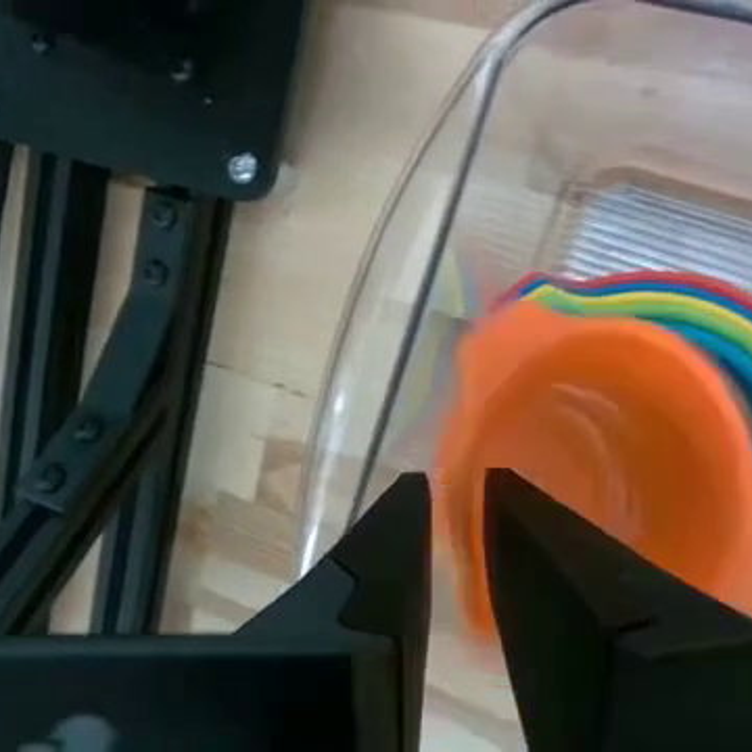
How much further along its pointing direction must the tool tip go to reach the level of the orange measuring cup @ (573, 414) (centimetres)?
3.6 centimetres
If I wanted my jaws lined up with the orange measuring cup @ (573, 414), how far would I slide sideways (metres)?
0.028 metres right
